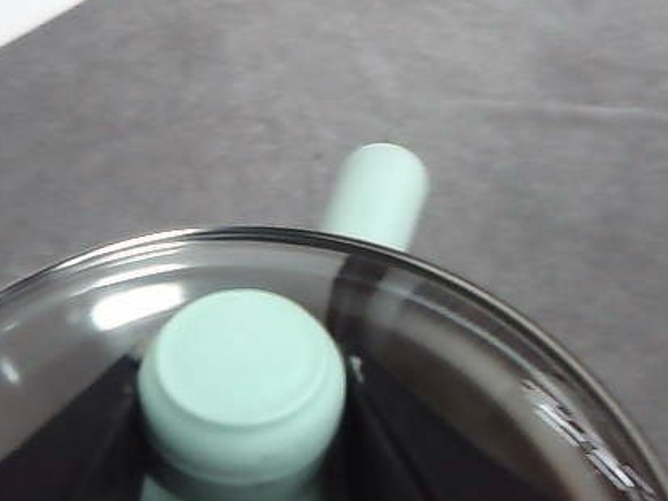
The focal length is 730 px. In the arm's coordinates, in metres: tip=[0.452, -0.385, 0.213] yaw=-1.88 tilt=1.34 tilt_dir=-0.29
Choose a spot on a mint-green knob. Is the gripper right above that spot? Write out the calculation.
Mint-green knob: at (243, 377)
Going straight down, the gripper lands at: (251, 366)
Offset right in the picture ≈ 0.000 m
Offset up in the picture ≈ -0.014 m
Picture right, in the arm's axes = (cos(yaw), sin(yaw)) = (cos(-1.88), sin(-1.88)) = (-0.304, -0.953)
Picture up, in the arm's axes = (-sin(yaw), cos(yaw)) = (0.953, -0.304)
Move = offset right × picture right + offset up × picture up = 0.000 × (-0.304, -0.953) + (-0.014) × (0.953, -0.304) = (-0.013, 0.004) m
Target = tip + move = (0.452, -0.385) + (-0.013, 0.004) = (0.439, -0.381) m
Distance to move = √((-0.013)² + 0.004²) = 0.014 m
Lined up (within 0.02 m)? 0.014 < 0.02, so yes
